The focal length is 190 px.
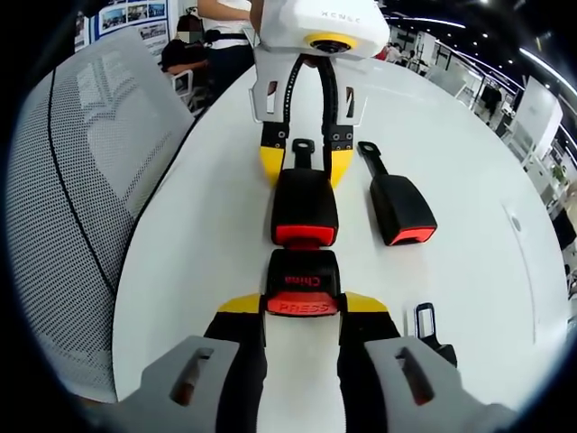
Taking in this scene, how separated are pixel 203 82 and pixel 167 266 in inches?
69.20

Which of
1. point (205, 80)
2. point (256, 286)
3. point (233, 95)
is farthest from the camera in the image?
point (205, 80)

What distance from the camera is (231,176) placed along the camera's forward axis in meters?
0.203

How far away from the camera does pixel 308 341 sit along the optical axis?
0.373 feet

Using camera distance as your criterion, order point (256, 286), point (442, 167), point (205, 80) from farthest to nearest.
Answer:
point (205, 80)
point (442, 167)
point (256, 286)

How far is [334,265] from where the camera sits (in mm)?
123

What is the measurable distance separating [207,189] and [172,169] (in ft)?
0.256

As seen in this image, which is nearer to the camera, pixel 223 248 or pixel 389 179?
pixel 223 248

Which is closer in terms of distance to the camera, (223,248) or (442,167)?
(223,248)

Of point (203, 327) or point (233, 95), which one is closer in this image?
point (203, 327)

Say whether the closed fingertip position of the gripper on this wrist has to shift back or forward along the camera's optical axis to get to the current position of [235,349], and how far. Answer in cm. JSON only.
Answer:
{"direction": "back", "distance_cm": 6.8}

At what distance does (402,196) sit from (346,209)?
57 millimetres

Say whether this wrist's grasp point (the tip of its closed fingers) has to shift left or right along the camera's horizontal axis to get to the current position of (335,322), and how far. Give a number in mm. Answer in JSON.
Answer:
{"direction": "right", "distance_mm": 26}

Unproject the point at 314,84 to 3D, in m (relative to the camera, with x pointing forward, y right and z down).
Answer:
(0.419, 0.051, -0.346)

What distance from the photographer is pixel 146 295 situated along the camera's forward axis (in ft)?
0.392

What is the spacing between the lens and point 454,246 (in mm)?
160

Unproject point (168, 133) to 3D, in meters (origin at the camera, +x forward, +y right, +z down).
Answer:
(0.223, -0.191, -0.123)

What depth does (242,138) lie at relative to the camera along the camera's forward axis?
0.249 meters

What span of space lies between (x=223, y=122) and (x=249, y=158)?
12.4cm

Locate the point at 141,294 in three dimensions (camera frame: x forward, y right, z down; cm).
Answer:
(11.9, -13.7, 7.1)

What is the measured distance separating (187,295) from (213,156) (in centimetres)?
17.2

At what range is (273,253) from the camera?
0.130 metres

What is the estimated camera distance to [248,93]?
36.4 centimetres

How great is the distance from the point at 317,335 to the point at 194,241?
129 millimetres

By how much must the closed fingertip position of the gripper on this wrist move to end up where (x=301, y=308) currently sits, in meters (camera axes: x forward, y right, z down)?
(-0.019, 0.000, -0.006)

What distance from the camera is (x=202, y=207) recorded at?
6.99 inches

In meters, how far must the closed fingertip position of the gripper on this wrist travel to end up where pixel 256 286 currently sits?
0.036
